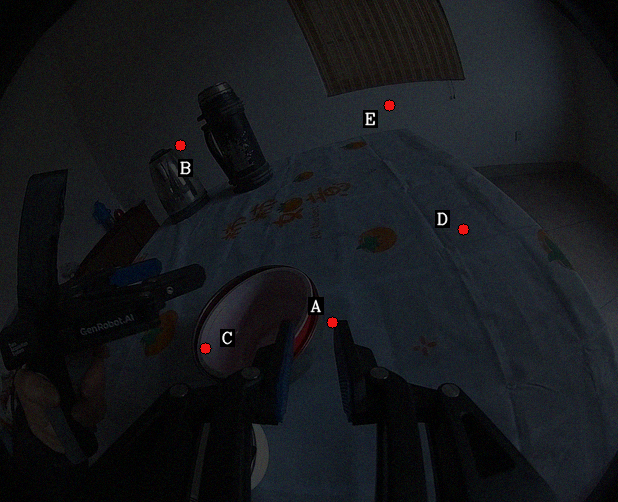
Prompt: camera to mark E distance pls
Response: approximately 1464 millimetres

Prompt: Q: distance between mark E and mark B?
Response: approximately 1823 millimetres

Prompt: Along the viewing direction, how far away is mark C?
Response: approximately 190 millimetres

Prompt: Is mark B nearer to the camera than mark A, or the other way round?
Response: mark A

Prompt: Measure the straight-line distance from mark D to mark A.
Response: approximately 213 millimetres

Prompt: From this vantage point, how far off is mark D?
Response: approximately 269 millimetres

